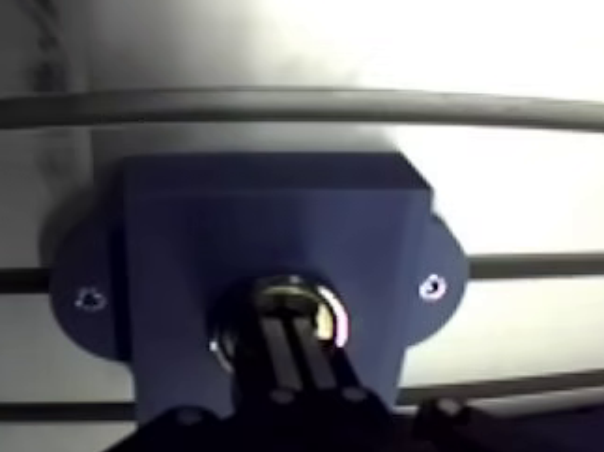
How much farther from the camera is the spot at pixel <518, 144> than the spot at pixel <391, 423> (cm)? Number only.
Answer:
7.2
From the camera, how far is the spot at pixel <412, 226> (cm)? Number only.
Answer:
17.8
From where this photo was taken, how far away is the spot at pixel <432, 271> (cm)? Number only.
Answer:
20.4
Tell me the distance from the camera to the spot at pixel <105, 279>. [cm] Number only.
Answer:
18.4
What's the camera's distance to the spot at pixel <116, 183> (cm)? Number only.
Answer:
18.1
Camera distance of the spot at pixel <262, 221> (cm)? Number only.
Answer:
16.9
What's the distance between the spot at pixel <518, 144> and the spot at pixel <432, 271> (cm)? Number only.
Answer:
4.5
